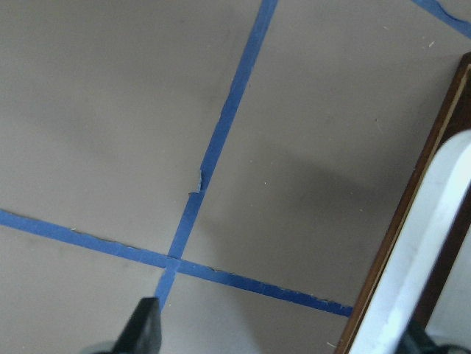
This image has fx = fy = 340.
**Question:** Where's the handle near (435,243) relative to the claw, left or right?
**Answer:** Right.

